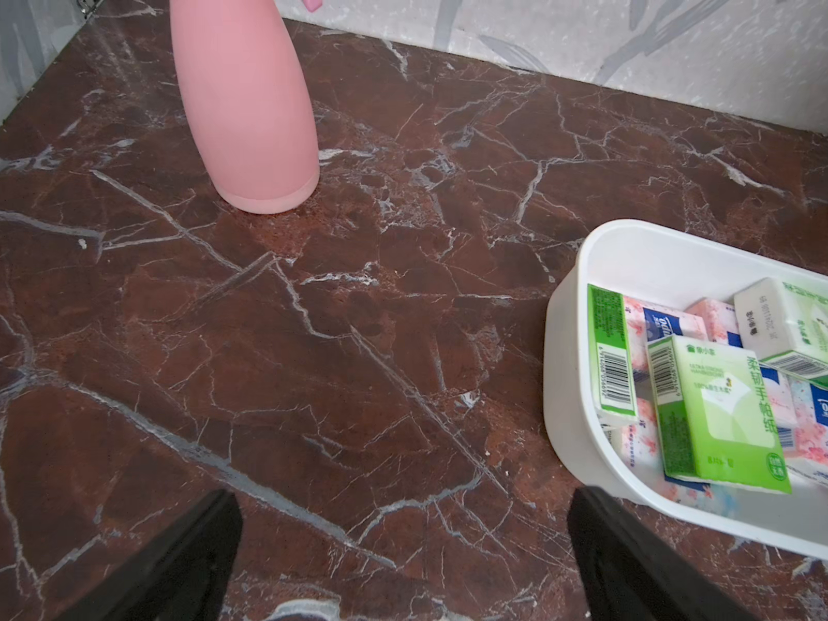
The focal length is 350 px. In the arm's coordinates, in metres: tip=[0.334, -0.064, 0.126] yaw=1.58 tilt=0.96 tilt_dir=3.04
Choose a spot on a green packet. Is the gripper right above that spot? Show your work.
Green packet: at (721, 445)
Spot straight below the gripper: (372, 503)
Gap right in the image ≈ 0.177 m
Gap up in the image ≈ 0.024 m
Image right, in the arm's axes = (cos(yaw), sin(yaw)) = (cos(1.58), sin(1.58)) = (-0.009, 1.000)
Image up, in the arm's axes = (-sin(yaw), cos(yaw)) = (-1.000, -0.009)
Move = gap right × image right + gap up × image up = 0.177 × (-0.009, 1.000) + 0.024 × (-1.000, -0.009) = (-0.026, 0.177) m
Goal = tip + move = (0.334, -0.064) + (-0.026, 0.177) = (0.308, 0.113) m
Length of the move = √((-0.026)² + 0.177²) = 0.179 m
Lined up (within 0.02 m)? 0.179 ≥ 0.02, so no
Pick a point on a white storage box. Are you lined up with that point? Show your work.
White storage box: at (814, 525)
Spot straight below the gripper: (372, 503)
Gap right in the image ≈ 0.288 m
Gap up in the image ≈ -0.014 m
Image right, in the arm's axes = (cos(yaw), sin(yaw)) = (cos(1.58), sin(1.58)) = (-0.009, 1.000)
Image up, in the arm's axes = (-sin(yaw), cos(yaw)) = (-1.000, -0.009)
Move = gap right × image right + gap up × image up = 0.288 × (-0.009, 1.000) + (-0.014) × (-1.000, -0.009) = (0.011, 0.288) m
Goal = tip + move = (0.334, -0.064) + (0.011, 0.288) = (0.345, 0.224) m
Length of the move = √(0.011² + 0.288²) = 0.288 m
Lined up (within 0.02 m)? 0.288 ≥ 0.02, so no
